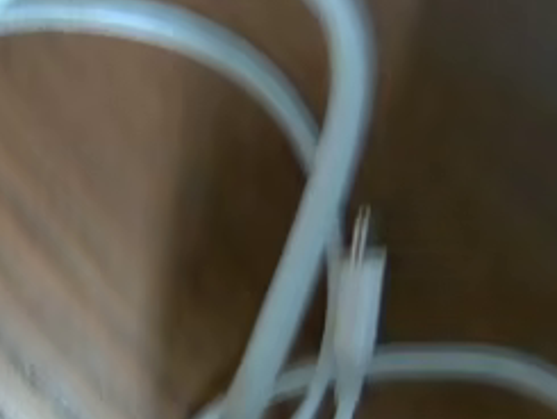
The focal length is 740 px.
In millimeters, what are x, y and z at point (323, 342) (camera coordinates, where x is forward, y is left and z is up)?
(142, -8, -25)

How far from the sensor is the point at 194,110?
141mm

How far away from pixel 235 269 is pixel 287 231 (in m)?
0.012

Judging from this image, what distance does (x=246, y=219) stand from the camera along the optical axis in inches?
5.56

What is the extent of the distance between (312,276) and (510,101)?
47mm

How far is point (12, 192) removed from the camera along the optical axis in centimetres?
13.5

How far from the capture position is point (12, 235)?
135 millimetres

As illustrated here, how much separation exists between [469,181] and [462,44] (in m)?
0.025

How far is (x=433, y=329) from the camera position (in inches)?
5.70

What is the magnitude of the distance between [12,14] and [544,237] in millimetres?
107

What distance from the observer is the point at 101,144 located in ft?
0.453

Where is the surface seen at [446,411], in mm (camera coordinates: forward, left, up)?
(145, -30, -37)

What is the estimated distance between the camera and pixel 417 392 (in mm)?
144

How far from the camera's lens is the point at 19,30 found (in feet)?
0.449

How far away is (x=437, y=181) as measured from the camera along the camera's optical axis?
146mm

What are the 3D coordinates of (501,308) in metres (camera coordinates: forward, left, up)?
(0.147, -0.039, -0.018)

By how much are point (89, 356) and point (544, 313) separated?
8.4 cm
